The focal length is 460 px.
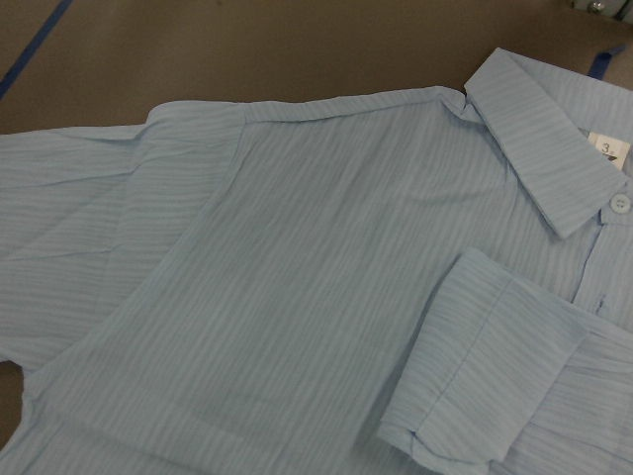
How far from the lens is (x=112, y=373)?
0.276 m

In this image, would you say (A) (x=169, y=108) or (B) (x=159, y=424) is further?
(A) (x=169, y=108)

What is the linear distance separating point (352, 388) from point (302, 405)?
3.1cm

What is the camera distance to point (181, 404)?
0.268m

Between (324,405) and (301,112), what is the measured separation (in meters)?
0.193

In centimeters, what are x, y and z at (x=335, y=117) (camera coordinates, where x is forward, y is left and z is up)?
(31.8, -1.2, 8.3)

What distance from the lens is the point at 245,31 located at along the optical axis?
0.347 meters

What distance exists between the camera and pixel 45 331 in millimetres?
288

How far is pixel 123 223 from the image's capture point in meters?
0.306

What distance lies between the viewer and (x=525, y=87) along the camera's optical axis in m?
0.305

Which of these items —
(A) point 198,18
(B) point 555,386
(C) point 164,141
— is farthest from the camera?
(A) point 198,18

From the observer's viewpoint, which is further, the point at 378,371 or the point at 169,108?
the point at 169,108

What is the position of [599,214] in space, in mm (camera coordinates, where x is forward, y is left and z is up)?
(283, -175, 14)

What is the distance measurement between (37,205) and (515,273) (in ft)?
1.047

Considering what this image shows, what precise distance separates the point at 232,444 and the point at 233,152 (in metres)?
0.184

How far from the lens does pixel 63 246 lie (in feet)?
1.000

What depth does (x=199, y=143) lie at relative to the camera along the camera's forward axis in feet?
1.042
